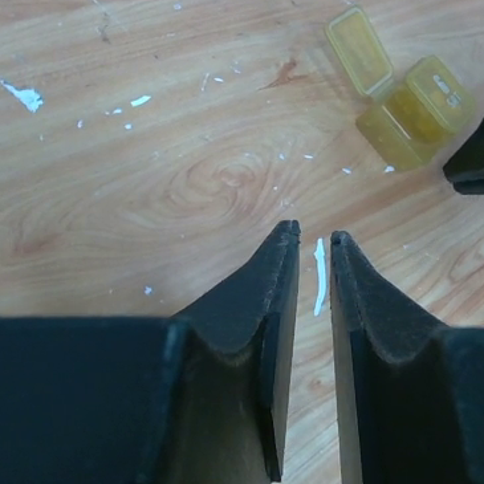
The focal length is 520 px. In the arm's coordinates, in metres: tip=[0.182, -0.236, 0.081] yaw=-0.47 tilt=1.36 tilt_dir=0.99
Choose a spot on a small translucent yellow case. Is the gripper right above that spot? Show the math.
Small translucent yellow case: pixel (415, 117)
Where the gripper would land: (232, 292)
Offset right in the image ≈ 0.080 m
Offset up in the image ≈ 0.096 m
Image right, in the arm's axes = (cos(yaw), sin(yaw)) = (cos(-0.47), sin(-0.47)) = (0.892, -0.453)
Image up, in the arm's axes = (-sin(yaw), cos(yaw)) = (0.453, 0.892)
Move = offset right · image right + offset up · image up = 0.080 · (0.892, -0.453) + 0.096 · (0.453, 0.892) = (0.115, 0.049) m
Goal = tip + move = (0.182, -0.236) + (0.115, 0.049) = (0.297, -0.187) m
Length of the move = √(0.115² + 0.049²) = 0.125 m
Lined up (within 0.02 m)? 0.125 ≥ 0.02, so no
